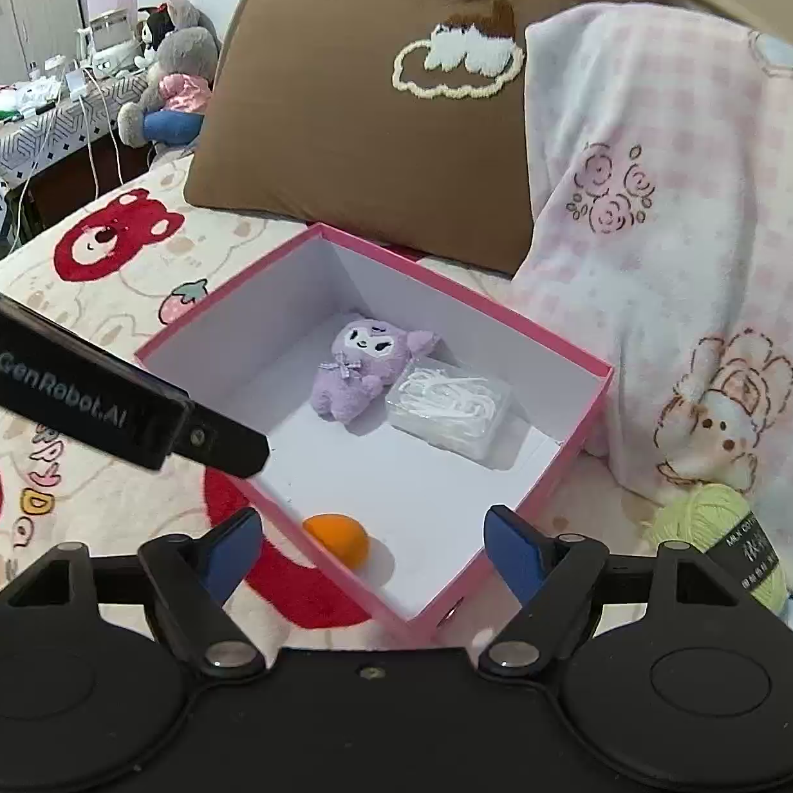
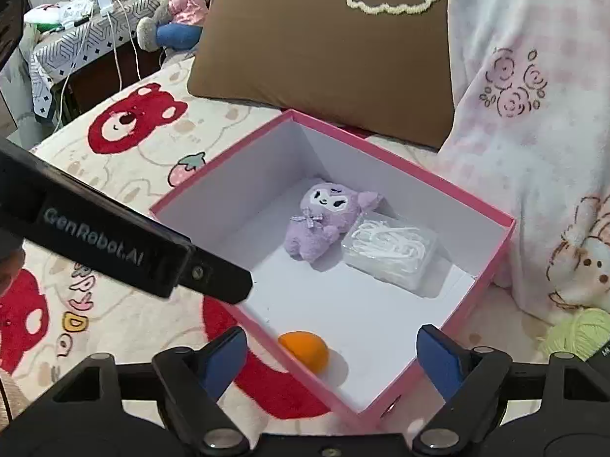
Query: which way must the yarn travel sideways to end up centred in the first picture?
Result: Left.
